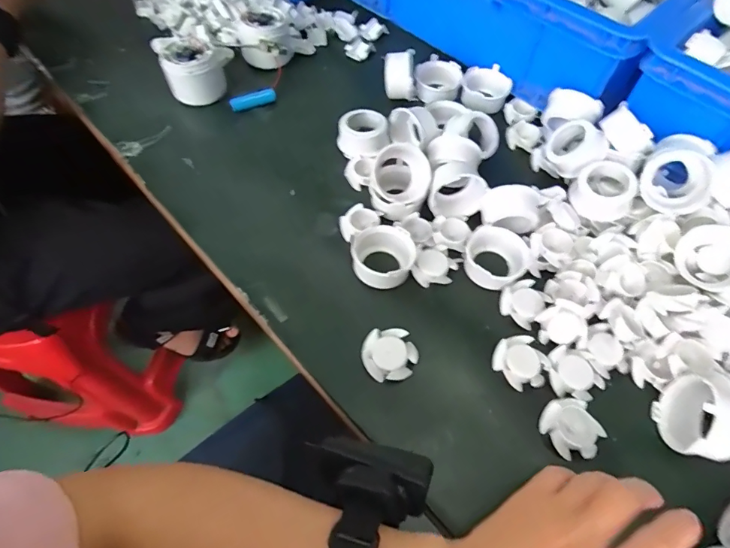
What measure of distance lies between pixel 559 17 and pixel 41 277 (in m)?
0.694

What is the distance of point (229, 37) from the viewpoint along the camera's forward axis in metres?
0.534

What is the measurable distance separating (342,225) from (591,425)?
0.834 ft

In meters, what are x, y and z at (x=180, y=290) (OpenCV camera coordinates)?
(-0.277, 0.023, 0.664)

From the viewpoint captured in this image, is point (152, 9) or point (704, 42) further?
point (152, 9)

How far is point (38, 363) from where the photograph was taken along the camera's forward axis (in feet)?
2.381

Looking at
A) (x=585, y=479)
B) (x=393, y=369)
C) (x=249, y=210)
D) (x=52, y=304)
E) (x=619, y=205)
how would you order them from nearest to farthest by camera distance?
(x=585, y=479)
(x=393, y=369)
(x=619, y=205)
(x=249, y=210)
(x=52, y=304)

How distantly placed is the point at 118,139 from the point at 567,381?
49.1 cm

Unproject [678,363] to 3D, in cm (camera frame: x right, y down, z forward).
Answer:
(23.8, 6.7, 31.8)

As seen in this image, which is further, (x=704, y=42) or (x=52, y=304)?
(x=52, y=304)

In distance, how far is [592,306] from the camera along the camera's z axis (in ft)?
1.157

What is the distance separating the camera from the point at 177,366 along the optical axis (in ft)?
3.267

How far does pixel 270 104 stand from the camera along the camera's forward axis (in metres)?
0.502

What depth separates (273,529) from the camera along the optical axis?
25.6 cm

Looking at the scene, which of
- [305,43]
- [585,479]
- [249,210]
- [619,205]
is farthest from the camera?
[305,43]

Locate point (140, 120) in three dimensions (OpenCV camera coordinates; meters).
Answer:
(-0.244, -0.168, 0.473)

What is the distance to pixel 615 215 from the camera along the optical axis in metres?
0.381

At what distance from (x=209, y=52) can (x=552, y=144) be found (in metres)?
0.374

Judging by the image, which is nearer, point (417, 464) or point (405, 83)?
point (417, 464)

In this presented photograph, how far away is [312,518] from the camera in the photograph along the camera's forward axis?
10.20 inches

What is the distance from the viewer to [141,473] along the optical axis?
0.918ft

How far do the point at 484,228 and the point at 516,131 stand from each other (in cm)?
15.6

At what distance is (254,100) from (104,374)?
57.8 cm
